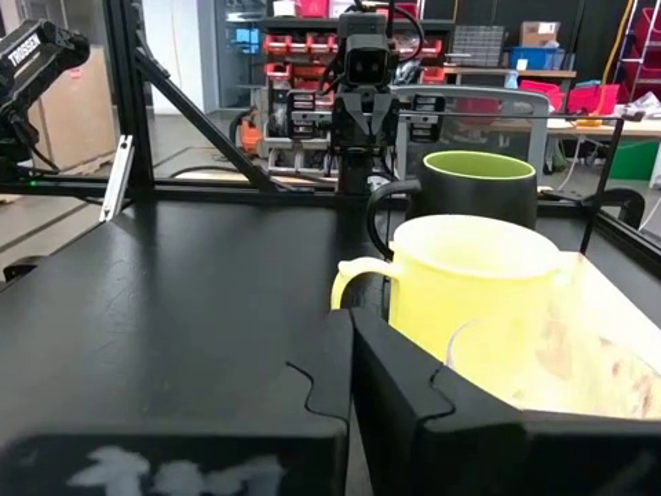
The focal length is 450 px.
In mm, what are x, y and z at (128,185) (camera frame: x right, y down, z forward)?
(-322, -100, 695)

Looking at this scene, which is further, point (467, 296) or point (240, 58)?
point (240, 58)

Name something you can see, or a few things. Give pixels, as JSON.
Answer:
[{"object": "clear cup", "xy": [558, 365]}]

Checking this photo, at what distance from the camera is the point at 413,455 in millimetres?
62

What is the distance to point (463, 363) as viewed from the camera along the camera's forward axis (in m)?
0.21

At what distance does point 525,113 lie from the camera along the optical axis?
118.3 centimetres

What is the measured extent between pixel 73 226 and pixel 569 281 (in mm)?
2806

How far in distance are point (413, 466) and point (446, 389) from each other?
12 mm

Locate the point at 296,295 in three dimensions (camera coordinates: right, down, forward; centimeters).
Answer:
(-3.4, 4.7, 44.3)

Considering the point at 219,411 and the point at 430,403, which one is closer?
the point at 430,403

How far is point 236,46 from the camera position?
4.51 meters

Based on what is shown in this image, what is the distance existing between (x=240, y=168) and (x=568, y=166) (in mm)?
3379

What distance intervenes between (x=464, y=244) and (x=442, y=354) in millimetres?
70

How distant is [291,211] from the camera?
665 mm

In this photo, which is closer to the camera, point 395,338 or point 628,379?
point 395,338

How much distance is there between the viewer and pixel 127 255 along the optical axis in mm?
503

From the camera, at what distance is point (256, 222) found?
0.62 meters

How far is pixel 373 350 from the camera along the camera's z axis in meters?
0.08
